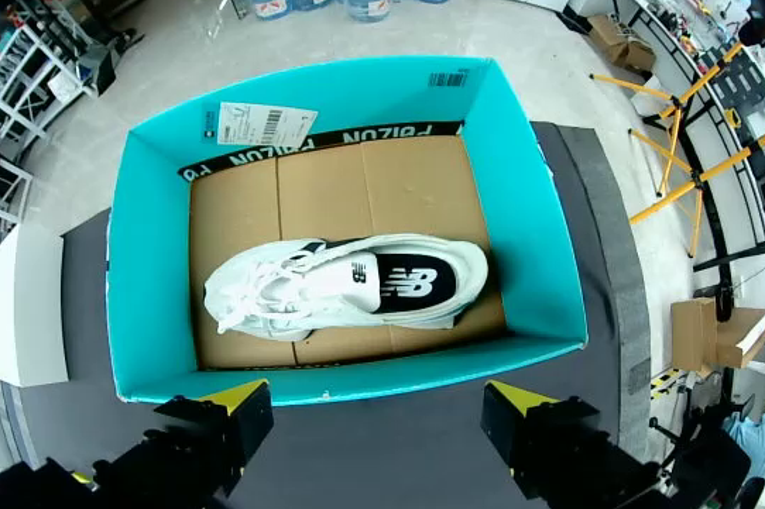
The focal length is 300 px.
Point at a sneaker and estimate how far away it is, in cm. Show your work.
Pixel: (280, 289)
Edge pixels: (342, 241), (349, 326)
Apparent size = sqrt((349 - 342)**2 + (326 - 241)**2) = 85 px
Real size ~ 7.3 cm
Depth = focal length * real size / apparent size = 300 * 7.3 / 85 = 25.8 cm
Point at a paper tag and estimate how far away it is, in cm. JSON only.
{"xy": [246, 124], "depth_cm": 27.8}
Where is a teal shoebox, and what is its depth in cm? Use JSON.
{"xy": [371, 99], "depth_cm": 27.9}
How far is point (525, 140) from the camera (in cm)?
22.0
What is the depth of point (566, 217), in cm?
36.1
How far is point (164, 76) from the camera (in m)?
1.331
